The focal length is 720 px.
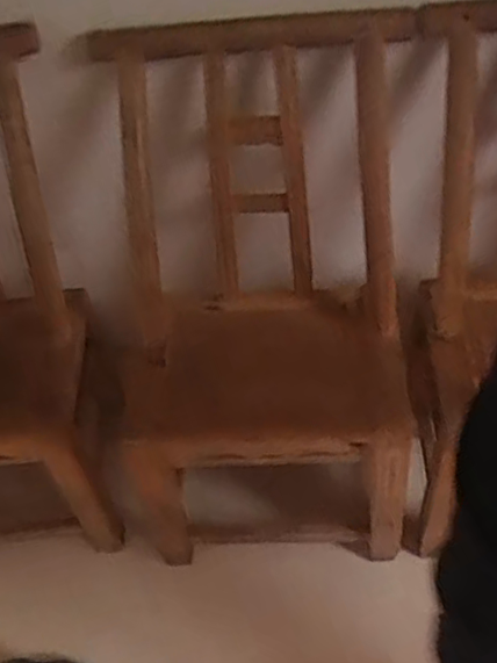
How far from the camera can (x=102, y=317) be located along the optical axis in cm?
136.9

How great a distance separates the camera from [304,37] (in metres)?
0.968

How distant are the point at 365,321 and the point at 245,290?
19.5 cm

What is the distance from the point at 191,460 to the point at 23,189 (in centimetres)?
58.0

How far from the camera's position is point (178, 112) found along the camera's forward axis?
1053 mm

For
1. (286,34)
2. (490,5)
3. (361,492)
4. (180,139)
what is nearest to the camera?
(490,5)

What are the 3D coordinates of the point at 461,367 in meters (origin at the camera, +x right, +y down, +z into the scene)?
(0.316, 0.053, 1.056)

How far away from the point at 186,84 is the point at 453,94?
0.365 meters

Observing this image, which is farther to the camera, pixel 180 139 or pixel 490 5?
pixel 180 139

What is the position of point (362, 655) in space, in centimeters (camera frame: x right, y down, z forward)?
(18.7, 53.0, 114.9)

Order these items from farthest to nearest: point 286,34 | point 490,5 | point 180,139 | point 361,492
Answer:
point 361,492, point 180,139, point 286,34, point 490,5

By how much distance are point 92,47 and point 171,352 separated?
438 millimetres

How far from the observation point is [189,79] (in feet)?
3.381

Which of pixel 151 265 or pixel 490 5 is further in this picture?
pixel 151 265

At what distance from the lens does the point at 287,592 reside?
125.1cm

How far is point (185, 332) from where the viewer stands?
1116 mm

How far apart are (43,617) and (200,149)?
808 millimetres

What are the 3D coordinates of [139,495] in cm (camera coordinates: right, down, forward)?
(-18.7, 28.3, 123.3)

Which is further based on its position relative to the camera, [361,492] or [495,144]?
[361,492]

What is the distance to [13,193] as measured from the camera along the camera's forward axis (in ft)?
4.129

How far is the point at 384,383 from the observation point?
3.398 ft

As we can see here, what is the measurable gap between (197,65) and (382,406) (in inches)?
21.61

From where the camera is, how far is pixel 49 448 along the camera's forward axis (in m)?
1.111
